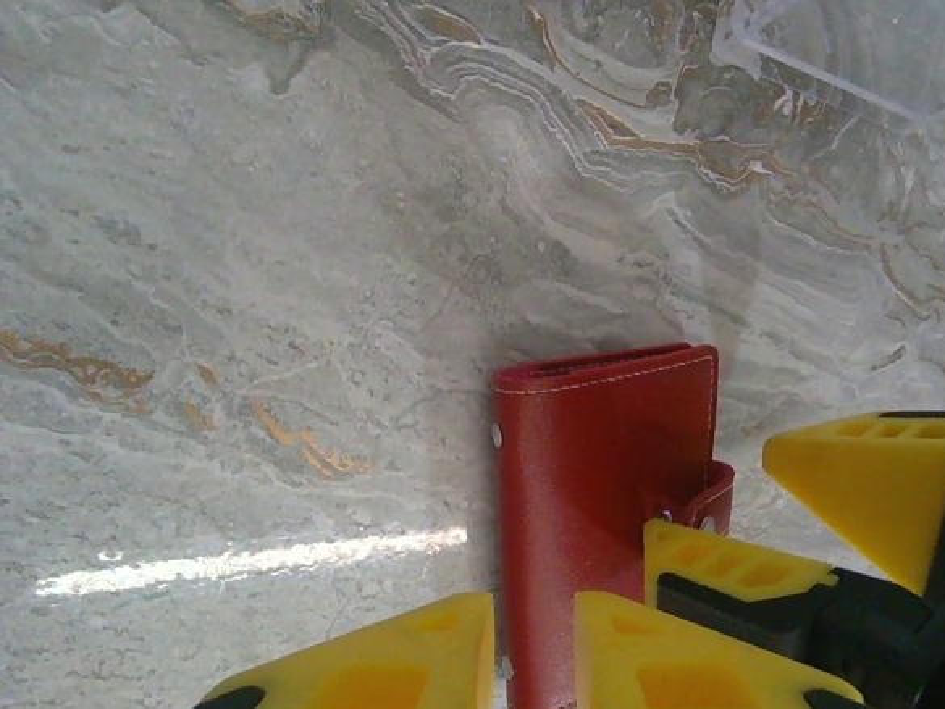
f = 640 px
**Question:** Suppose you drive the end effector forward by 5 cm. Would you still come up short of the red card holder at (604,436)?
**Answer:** yes

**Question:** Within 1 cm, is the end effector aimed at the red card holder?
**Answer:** no

